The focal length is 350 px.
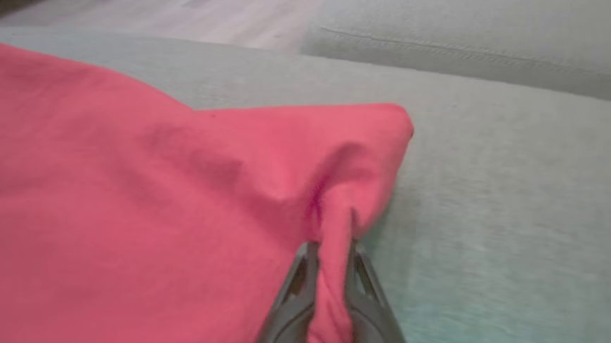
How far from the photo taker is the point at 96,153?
0.14m

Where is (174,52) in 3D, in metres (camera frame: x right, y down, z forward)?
(-0.114, -0.102, 0.326)

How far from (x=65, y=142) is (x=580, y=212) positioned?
0.714ft

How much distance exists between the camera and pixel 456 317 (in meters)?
0.11

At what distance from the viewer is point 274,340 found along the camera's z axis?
2.60 inches

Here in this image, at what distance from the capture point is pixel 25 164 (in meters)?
0.13

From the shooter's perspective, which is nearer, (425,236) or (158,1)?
(425,236)

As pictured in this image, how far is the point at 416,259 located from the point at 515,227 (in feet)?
0.16

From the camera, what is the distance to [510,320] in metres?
0.11

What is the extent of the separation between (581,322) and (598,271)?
0.03m

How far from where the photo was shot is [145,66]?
0.30 metres

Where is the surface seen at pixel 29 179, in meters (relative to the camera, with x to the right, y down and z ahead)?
(-0.100, 0.003, 0.129)

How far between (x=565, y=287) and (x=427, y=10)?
16.46 inches

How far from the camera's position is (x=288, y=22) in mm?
1475

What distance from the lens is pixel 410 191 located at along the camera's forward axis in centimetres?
15.8

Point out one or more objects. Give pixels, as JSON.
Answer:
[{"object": "folded red cloth garment", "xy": [88, 211]}]

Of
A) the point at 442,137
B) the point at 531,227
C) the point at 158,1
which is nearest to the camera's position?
the point at 531,227

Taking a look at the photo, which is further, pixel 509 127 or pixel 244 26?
pixel 244 26
